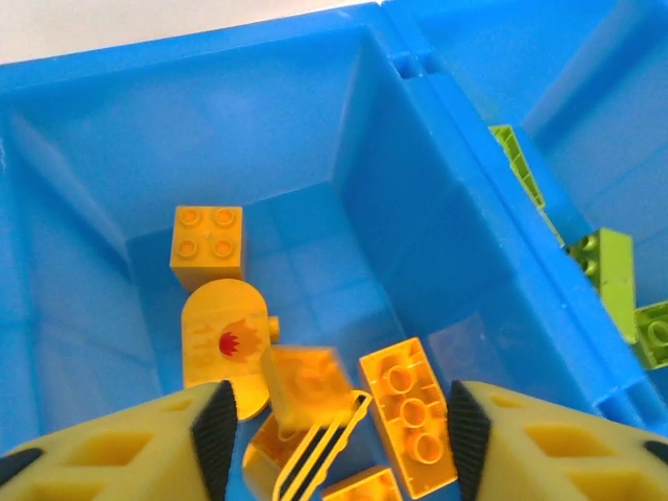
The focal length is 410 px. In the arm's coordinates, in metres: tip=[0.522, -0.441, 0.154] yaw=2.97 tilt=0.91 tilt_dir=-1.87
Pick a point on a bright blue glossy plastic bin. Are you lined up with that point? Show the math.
Bright blue glossy plastic bin: pixel (438, 209)
Spot straight below the gripper: (312, 421)
Error right in the picture: about 0.044 m
Error up in the picture: about 0.074 m
Picture right, in the arm's axes = (cos(yaw), sin(yaw)) = (cos(2.97), sin(2.97)) = (-0.985, 0.171)
Picture up, in the arm's axes = (-sin(yaw), cos(yaw)) = (-0.171, -0.985)
Move = error right * picture right + error up * picture up = 0.044 * (-0.985, 0.171) + 0.074 * (-0.171, -0.985) = (-0.056, -0.065) m
Target = tip + move = (0.522, -0.441) + (-0.056, -0.065) = (0.466, -0.506) m
Length of the move = sqrt((-0.056)^2 + (-0.065)^2) = 0.086 m
Lined up (within 0.02 m)? 0.086 >= 0.02, so no
